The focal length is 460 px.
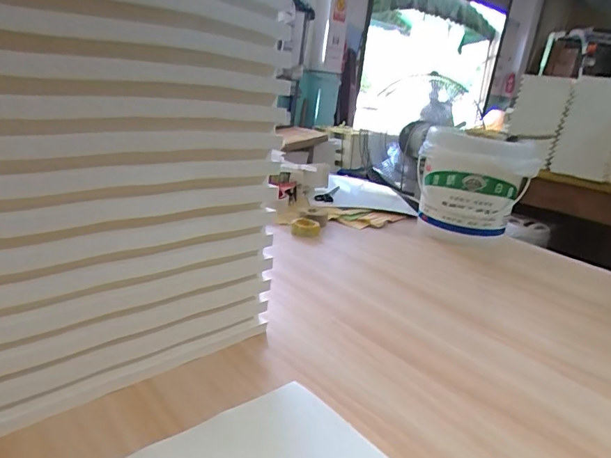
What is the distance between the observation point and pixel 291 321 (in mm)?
685

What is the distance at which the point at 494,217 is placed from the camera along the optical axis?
1.038 m

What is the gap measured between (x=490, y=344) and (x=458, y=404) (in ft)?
0.549

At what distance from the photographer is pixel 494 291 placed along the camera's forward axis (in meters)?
0.863

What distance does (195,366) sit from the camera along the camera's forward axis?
55.4 centimetres

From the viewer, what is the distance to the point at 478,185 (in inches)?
40.26

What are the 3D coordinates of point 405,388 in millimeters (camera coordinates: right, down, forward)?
(122, 194, 555)

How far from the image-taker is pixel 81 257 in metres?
0.434

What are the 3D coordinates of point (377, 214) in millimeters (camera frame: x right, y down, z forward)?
(187, -39, 1186)

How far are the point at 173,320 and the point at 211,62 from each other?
291mm

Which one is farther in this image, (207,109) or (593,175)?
(593,175)

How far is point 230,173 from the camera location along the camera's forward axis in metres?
0.537

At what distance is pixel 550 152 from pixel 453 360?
1898 mm

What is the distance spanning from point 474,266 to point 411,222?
253 mm

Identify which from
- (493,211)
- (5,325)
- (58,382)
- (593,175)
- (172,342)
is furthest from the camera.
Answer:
(593,175)

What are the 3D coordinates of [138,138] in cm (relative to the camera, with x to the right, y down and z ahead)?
(-16.2, -8.8, 44.2)

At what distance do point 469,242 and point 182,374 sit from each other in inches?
30.20

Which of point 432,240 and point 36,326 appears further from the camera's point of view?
point 432,240

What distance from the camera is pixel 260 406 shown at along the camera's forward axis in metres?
0.437

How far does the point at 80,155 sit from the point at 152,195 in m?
0.084

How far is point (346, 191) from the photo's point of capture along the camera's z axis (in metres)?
1.448

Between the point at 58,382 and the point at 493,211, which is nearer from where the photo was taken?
the point at 58,382

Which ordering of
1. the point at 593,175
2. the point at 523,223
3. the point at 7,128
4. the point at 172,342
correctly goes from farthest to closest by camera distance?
1. the point at 523,223
2. the point at 593,175
3. the point at 172,342
4. the point at 7,128
